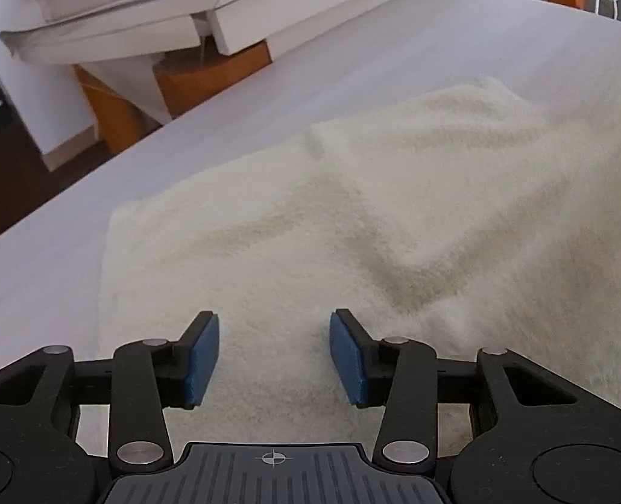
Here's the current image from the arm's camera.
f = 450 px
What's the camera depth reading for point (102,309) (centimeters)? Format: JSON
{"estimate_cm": 20.9}
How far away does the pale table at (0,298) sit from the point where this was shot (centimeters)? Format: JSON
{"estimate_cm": 23.1}
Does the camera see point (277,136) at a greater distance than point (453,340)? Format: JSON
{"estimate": true}
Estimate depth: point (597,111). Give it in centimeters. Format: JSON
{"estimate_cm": 23.7}
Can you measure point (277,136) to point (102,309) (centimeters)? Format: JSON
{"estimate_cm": 15.5}
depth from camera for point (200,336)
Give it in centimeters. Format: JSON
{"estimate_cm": 12.7}
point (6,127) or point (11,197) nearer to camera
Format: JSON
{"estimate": "point (11,197)"}
